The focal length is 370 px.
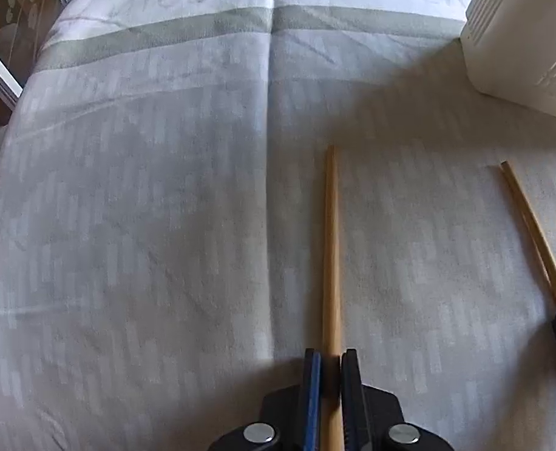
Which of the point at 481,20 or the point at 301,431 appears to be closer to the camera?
the point at 301,431

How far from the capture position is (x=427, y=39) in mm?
176

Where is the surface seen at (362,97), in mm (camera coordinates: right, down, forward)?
(37, -60, 161)

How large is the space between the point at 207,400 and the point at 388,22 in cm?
20.4

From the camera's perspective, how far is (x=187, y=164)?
0.152m

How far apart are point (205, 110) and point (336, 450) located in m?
0.148

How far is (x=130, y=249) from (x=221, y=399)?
6.7 centimetres

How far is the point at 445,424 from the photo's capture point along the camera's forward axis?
11.5 cm

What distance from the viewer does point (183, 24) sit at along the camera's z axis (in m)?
0.182

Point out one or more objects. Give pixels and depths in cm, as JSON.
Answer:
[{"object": "pale patterned tablecloth", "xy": [150, 237], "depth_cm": 14.2}]

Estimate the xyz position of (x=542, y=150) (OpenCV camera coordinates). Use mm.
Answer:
(132, -43, 153)

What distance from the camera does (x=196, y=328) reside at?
0.427 feet

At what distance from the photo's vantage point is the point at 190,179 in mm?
149

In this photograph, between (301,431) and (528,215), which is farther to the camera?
(528,215)

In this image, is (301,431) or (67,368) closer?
(301,431)

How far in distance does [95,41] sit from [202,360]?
185 millimetres

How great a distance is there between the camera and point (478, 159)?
151mm

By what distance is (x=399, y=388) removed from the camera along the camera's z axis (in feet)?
0.397
